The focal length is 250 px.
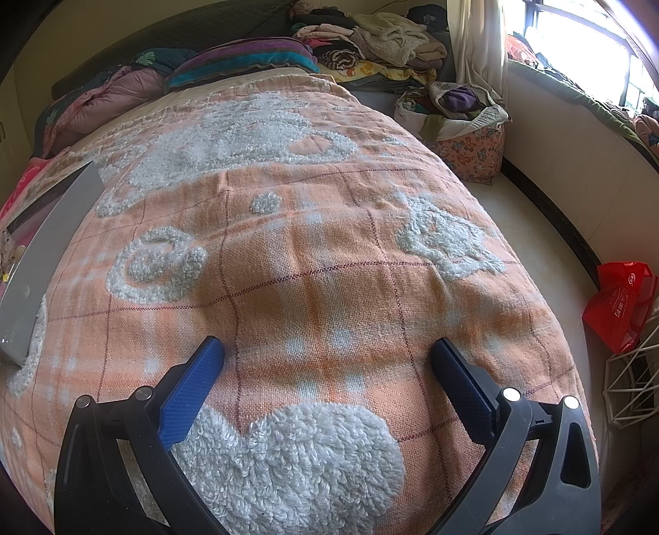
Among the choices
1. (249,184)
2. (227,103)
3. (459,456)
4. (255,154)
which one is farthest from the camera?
(227,103)

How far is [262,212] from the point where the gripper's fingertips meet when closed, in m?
0.08

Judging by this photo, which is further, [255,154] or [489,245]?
[255,154]

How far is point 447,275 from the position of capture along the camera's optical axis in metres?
0.10

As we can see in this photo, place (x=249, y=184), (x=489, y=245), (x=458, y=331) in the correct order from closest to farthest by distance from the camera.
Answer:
(x=458, y=331)
(x=489, y=245)
(x=249, y=184)

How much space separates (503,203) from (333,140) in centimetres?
114.4

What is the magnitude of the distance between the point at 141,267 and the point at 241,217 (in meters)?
0.07

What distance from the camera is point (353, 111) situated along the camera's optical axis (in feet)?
0.86

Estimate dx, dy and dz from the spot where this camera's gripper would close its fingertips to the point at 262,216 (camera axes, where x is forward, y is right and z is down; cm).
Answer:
(0.1, -3.6, -6.5)

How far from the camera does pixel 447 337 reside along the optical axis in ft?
0.29

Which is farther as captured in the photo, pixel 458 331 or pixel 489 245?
pixel 489 245

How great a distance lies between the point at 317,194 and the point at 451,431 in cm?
13.4

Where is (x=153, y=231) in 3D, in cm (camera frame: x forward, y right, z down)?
(13.1, -11.1, -2.4)

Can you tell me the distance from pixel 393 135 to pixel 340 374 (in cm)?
21.3

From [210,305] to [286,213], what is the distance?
6.1 centimetres

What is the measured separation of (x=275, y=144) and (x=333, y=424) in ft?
0.68

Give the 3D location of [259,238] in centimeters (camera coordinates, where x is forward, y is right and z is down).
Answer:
(11.7, -3.3, -1.5)

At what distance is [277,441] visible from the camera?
68 millimetres

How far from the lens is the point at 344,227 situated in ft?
0.39

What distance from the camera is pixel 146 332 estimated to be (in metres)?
0.09

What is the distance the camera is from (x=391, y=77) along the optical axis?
3.516 ft

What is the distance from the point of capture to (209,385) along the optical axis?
0.08m

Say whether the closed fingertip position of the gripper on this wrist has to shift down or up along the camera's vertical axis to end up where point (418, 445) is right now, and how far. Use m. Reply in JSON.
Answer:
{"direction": "down", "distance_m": 0.023}

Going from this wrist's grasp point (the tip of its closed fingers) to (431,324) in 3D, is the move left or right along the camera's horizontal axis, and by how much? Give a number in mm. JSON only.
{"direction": "right", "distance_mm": 39}

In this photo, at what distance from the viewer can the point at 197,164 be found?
0.610 feet

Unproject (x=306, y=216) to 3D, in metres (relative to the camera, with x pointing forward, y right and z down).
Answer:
(0.126, -0.011, -0.027)

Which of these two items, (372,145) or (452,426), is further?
(372,145)
